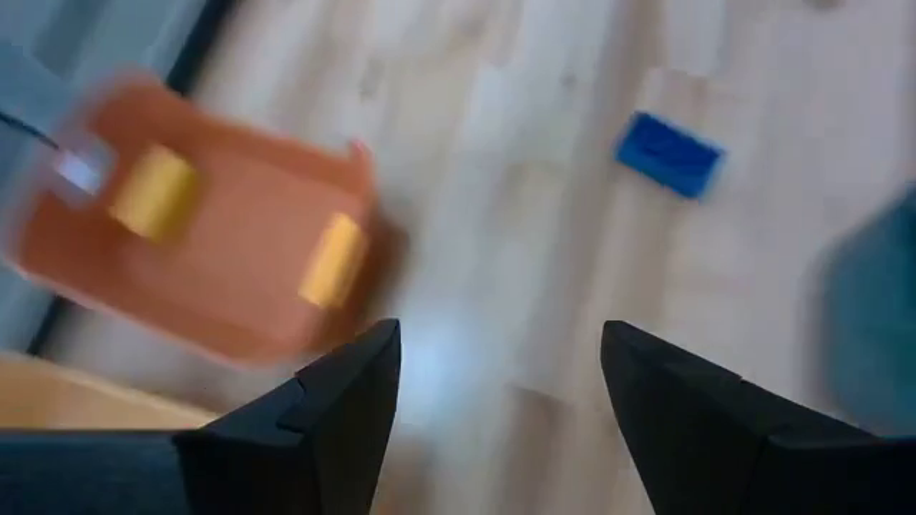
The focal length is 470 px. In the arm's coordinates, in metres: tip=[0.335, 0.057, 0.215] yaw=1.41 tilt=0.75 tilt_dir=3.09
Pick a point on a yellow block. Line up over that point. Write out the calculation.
Yellow block: pixel (332, 272)
Going straight down, the gripper lands at: (510, 413)
Error right in the picture ≈ -0.110 m
Error up in the picture ≈ 0.084 m
Picture right, in the arm's axes = (cos(yaw), sin(yaw)) = (cos(1.41), sin(1.41)) = (0.160, 0.987)
Picture up, in the arm's axes = (-sin(yaw), cos(yaw)) = (-0.987, 0.160)
Move = error right × picture right + error up × picture up = -0.110 × (0.160, 0.987) + 0.084 × (-0.987, 0.160) = (-0.101, -0.095) m
New position = tip + move = (0.335, 0.057) + (-0.101, -0.095) = (0.234, -0.038) m
Distance to move = √((-0.101)² + (-0.095)²) = 0.139 m
Lined up before the move (within 0.02 m)? 0.139 ≥ 0.02, so no
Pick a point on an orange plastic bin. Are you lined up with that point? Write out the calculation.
Orange plastic bin: pixel (208, 283)
Going straight down, the gripper lands at: (510, 413)
Error right in the picture ≈ -0.215 m
Error up in the picture ≈ 0.090 m
Picture right, in the arm's axes = (cos(yaw), sin(yaw)) = (cos(1.41), sin(1.41)) = (0.160, 0.987)
Picture up, in the arm's axes = (-sin(yaw), cos(yaw)) = (-0.987, 0.160)
Move = error right × picture right + error up × picture up = -0.215 × (0.160, 0.987) + 0.090 × (-0.987, 0.160) = (-0.123, -0.198) m
New position = tip + move = (0.335, 0.057) + (-0.123, -0.198) = (0.212, -0.141) m
Distance to move = √((-0.123)² + (-0.198)²) = 0.233 m
Lined up (within 0.02 m)? 0.233 ≥ 0.02, so no
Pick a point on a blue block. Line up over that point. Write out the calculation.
Blue block: pixel (660, 150)
Going straight down, the gripper lands at: (510, 413)
Error right in the picture ≈ 0.111 m
Error up in the picture ≈ 0.168 m
Picture right, in the arm's axes = (cos(yaw), sin(yaw)) = (cos(1.41), sin(1.41)) = (0.160, 0.987)
Picture up, in the arm's axes = (-sin(yaw), cos(yaw)) = (-0.987, 0.160)
Move = error right × picture right + error up × picture up = 0.111 × (0.160, 0.987) + 0.168 × (-0.987, 0.160) = (-0.148, 0.136) m
New position = tip + move = (0.335, 0.057) + (-0.148, 0.136) = (0.187, 0.193) m
Distance to move = √((-0.148)² + 0.136²) = 0.201 m
Lined up before the move (within 0.02 m)? 0.201 ≥ 0.02, so no
